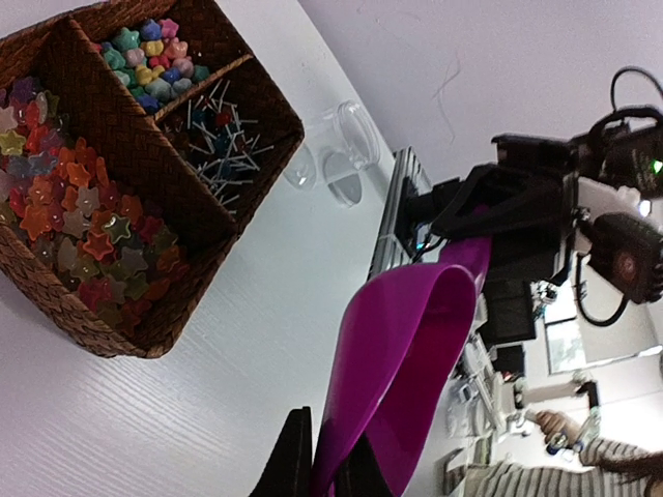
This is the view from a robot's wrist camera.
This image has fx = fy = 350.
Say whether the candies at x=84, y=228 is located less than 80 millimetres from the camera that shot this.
No.

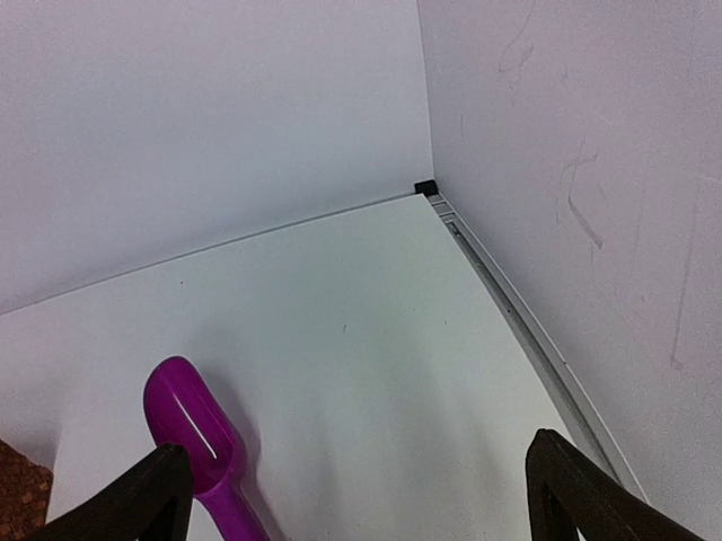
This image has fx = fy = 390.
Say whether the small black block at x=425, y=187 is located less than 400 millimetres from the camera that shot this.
No.

